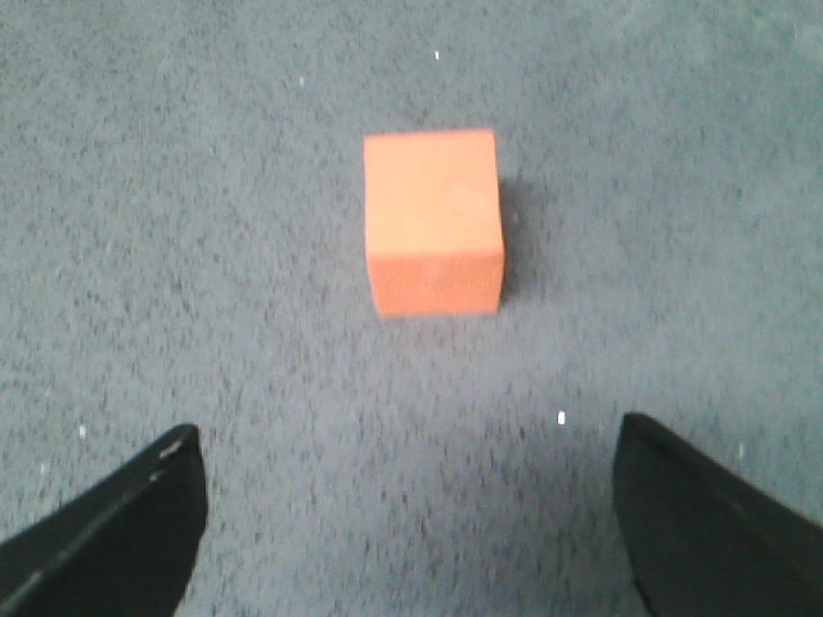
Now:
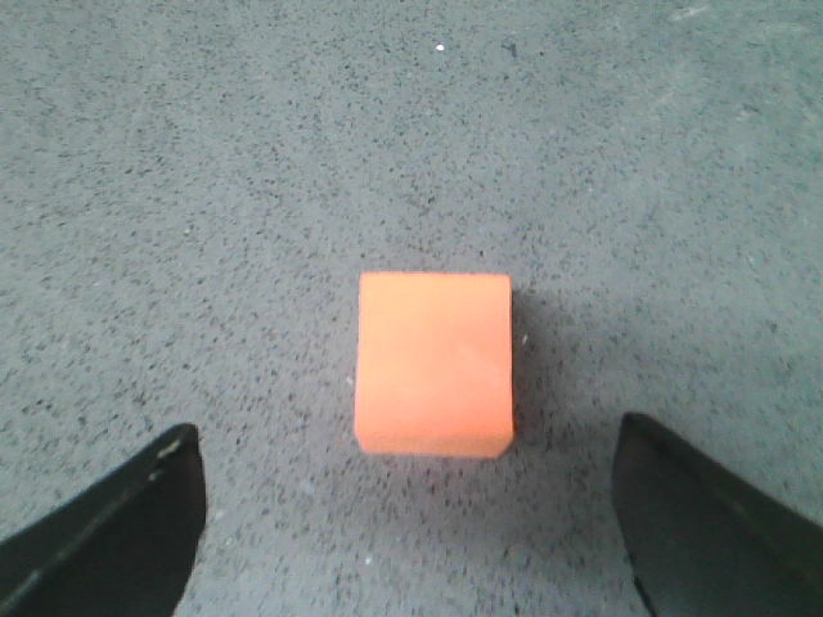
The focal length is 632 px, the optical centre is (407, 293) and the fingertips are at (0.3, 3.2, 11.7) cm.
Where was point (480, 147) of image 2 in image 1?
[466, 67]
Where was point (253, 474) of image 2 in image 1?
[281, 341]
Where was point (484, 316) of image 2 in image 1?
[472, 163]
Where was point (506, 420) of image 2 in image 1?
[497, 242]
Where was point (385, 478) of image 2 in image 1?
[398, 336]
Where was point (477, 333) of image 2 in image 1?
[468, 176]
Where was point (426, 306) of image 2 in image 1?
[422, 159]
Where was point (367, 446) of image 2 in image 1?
[379, 301]
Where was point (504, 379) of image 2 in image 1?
[493, 208]
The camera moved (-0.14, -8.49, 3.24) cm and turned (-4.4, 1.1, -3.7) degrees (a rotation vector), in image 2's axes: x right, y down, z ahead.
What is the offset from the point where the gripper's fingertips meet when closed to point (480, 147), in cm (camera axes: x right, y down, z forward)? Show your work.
In image 1: (466, 67)
Lens distortion: small
Corrected for the turn = (466, 67) rotated by (4.4, -1.1, 3.7) degrees = (472, 15)
Shift in y = 15 - 147 = -132 px
Pixels from centre = 15 - 293 = -278 px
Depth = (focal length · move down - pixels from centre · move ahead) / shift = (632 · (-8.49) - (-278) · 3.24) / (-132) = (-5365.68 - (-900.72)) / (-132) = -4464.96 / (-132) = 33.8 cm
Right of the camera = (x - centre x) · depth / focal length = (480 - 407) · 33.8 / 632 = 3.9 cm
Down from the camera = (y - centre y) · depth / focal length = (147 - 293) · 33.8 / 632 = -7.8 cm
From the fingertips = (right, down, depth) - fingertips = (3.9, -7.8, 33.8) - (0.3, 3.2, 11.7) = (3.6, -11.0, 22.1) cm
Between the fingers? no
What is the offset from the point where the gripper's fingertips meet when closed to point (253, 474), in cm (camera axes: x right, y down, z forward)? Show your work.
In image 1: (281, 341)
Lens distortion: small
Corrected for the turn = (281, 341) rotated by (4.4, -1.1, 3.7) degrees = (267, 284)
Shift in y = 284 - 474 = -190 px
Pixels from centre = 284 - 293 = -9 px
Depth = (focal length · move down - pixels from centre · move ahead) / shift = (632 · (-8.49) - (-9) · 3.24) / (-190) = (-5365.68 - (-29.16)) / (-190) = -5336.52 / (-190) = 28.1 cm
Right of the camera = (x - centre x) · depth / focal length = (253 - 407) · 28.1 / 632 = -6.8 cm
Down from the camera = (y - centre y) · depth / focal length = (474 - 293) · 28.1 / 632 = 8.0 cm
From the fingertips = (right, down, depth) - fingertips = (-6.8, 8.0, 28.1) - (0.3, 3.2, 11.7) = (-7.1, 4.8, 16.4) cm
Between the fingers? no
